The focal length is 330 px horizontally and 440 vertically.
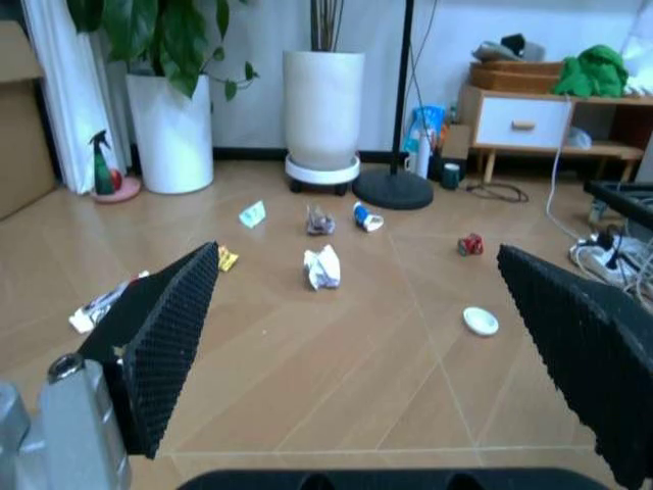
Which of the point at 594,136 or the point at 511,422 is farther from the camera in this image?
the point at 594,136

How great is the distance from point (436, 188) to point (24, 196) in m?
1.968

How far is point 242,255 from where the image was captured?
3.925 feet

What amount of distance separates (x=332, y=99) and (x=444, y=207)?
2.186ft

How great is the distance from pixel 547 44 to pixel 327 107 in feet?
4.781

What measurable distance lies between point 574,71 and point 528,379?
163.0 centimetres

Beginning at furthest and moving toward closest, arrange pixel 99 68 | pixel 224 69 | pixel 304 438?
pixel 224 69
pixel 99 68
pixel 304 438

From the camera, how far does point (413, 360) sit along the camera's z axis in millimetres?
837

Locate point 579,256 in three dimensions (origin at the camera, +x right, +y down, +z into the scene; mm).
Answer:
(965, 31, 1231)

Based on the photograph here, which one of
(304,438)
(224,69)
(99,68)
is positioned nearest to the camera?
(304,438)

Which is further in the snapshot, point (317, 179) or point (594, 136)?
point (594, 136)

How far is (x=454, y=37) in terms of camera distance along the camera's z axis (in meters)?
1.913

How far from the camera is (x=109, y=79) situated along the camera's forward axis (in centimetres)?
161.4

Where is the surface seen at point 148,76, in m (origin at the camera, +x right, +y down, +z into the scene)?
(-0.778, -0.564, 1.447)

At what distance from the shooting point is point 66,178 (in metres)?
1.576

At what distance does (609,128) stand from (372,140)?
1.537 metres

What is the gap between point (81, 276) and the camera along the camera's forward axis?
106.6 centimetres

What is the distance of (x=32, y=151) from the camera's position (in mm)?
1462

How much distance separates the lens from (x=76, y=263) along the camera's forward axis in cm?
112.1

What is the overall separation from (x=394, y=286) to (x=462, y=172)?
1.038 metres

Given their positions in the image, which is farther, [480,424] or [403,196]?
[403,196]

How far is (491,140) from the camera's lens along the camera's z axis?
1783mm

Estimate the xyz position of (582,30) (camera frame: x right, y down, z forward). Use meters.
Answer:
(1.522, -0.953, 1.923)
